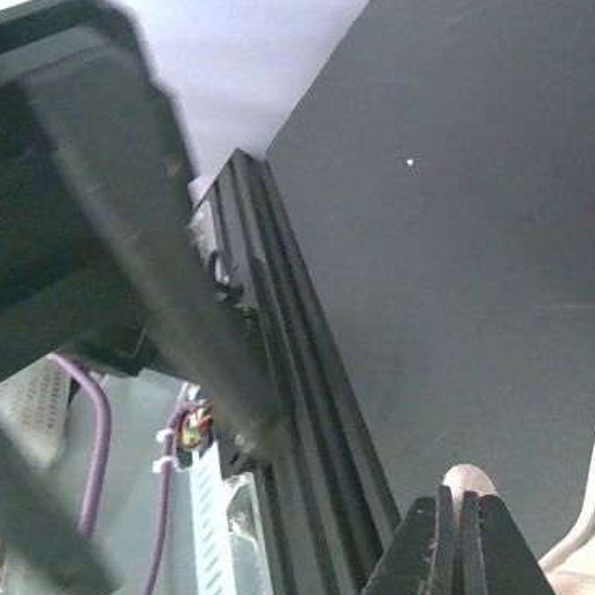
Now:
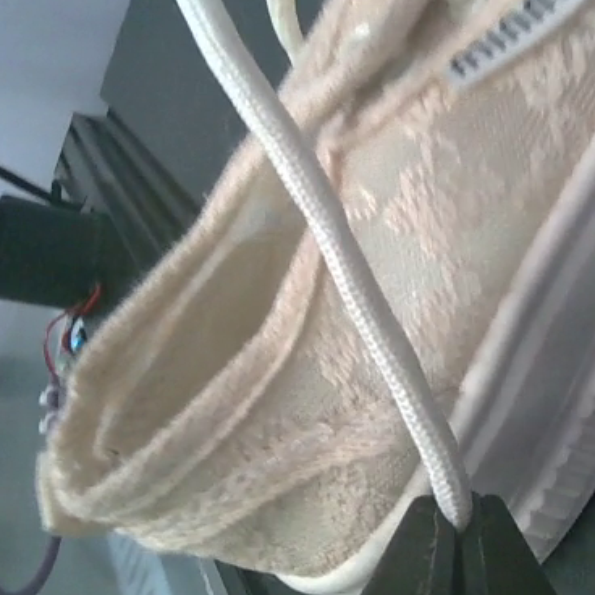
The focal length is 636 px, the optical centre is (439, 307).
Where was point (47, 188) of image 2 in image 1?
[195, 206]
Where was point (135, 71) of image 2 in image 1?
[305, 162]
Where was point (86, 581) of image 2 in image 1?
out of view
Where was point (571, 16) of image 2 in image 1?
out of view
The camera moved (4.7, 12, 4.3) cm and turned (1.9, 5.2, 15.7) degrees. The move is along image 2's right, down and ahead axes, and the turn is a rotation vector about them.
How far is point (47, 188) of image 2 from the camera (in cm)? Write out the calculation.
In image 1: (195, 206)
Lens distortion: small
Without the rotation = (195, 206) rotated by (-1.9, -5.2, -15.7) degrees = (111, 304)
Disparity in y = 304 − 188 = 116 px
Pixels from centre = 304 − 307 = -3 px
Depth = (focal length × move down − pixels from centre × move ahead) / disparity = (636 × 12 − (-3) × 4.3) / 116 = (7632 − (-12.9)) / 116 = 7644.9 / 116 = 65.9 cm
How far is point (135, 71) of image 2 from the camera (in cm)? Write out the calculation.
In image 1: (305, 162)
Lens distortion: small
Without the rotation = (305, 162) rotated by (-1.9, -5.2, -15.7) degrees = (213, 231)
Disparity in y = 231 − 71 = 160 px
Pixels from centre = 231 − 307 = -76 px
Depth = (focal length × move down − pixels from centre × move ahead) / disparity = (636 × 12 − (-76) × 4.3) / 160 = (7632 − (-326.8)) / 160 = 7958.8 / 160 = 49.7 cm
